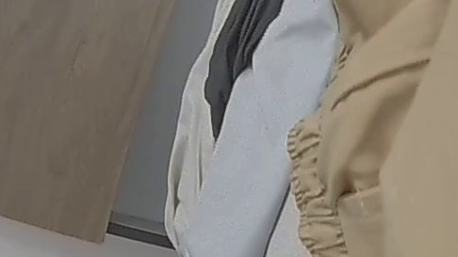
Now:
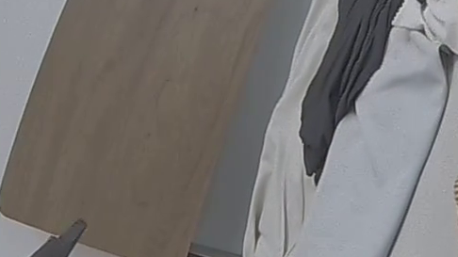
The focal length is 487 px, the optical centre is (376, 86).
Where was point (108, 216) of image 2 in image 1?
[24, 186]
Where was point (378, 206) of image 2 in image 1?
[268, 167]
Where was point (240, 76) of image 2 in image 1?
[159, 36]
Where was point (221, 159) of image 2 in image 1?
[141, 124]
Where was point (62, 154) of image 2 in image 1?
out of view
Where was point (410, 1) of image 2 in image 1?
out of view
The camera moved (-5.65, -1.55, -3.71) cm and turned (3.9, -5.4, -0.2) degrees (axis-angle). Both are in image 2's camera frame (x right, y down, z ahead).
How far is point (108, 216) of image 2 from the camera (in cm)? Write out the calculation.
Same point in image 1: (24, 186)
Lens distortion: too large to triangulate
Depth ~ 85.5 cm
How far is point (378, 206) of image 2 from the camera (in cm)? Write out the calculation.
Same point in image 1: (268, 167)
Lens distortion: small
Corrected for the turn = (268, 167) rotated by (-3.9, 5.4, 0.2) degrees = (314, 200)
Parallax in x = 314 - 378 = -64 px
Pixels from centre = 314 - 376 = -62 px
Depth = (focal length * move right - pixels from centre * move ahead) / parallax = (487 * (-5.65) - (-62) * (-3.71)) / (-64) = (-2751.55 - 230.02) / (-64) = -2981.57 / (-64) = 46.6 cm
